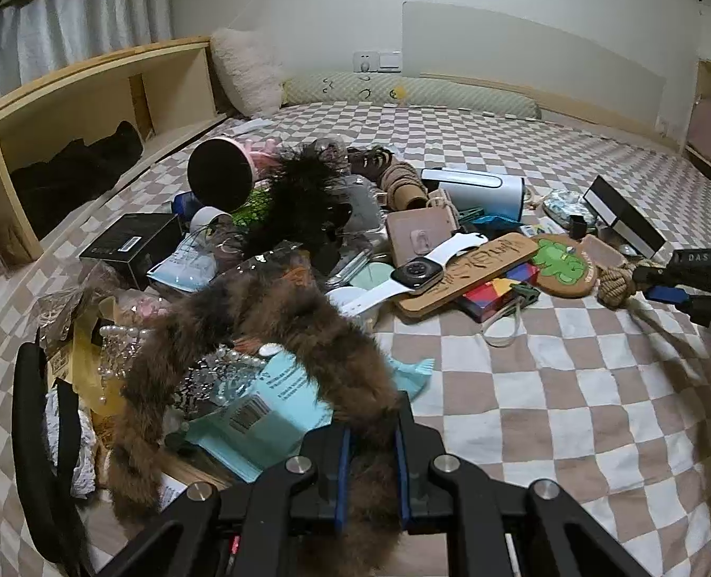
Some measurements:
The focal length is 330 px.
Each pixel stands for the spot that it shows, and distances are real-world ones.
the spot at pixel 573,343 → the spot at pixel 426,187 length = 263 mm
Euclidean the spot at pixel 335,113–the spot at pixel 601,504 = 1012 mm
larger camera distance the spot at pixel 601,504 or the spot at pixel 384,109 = the spot at pixel 384,109
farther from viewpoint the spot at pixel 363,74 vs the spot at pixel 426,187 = the spot at pixel 363,74
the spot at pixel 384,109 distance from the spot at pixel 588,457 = 993 mm
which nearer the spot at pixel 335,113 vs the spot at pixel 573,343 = the spot at pixel 573,343
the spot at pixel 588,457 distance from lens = 159 mm
